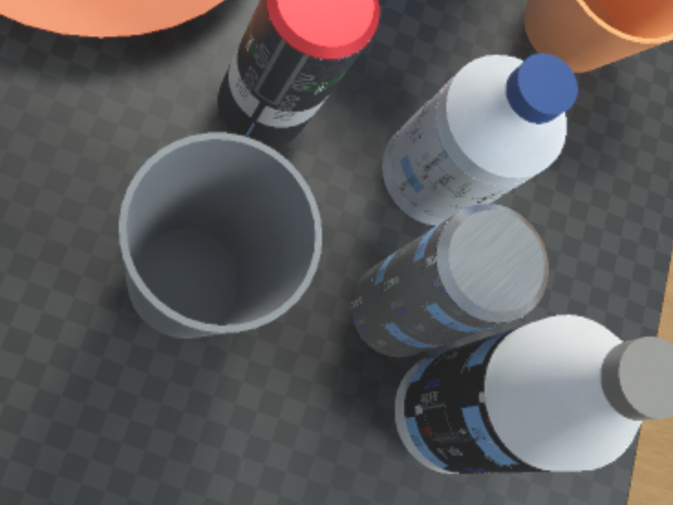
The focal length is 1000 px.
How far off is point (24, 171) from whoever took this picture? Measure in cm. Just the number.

51.8

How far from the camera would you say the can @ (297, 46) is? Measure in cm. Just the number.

43.3

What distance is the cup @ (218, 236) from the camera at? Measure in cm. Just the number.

53.2

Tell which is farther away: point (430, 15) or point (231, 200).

point (430, 15)

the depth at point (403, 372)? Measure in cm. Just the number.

55.4

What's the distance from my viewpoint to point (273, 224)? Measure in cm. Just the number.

47.7

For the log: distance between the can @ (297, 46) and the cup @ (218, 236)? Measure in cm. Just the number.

13.6

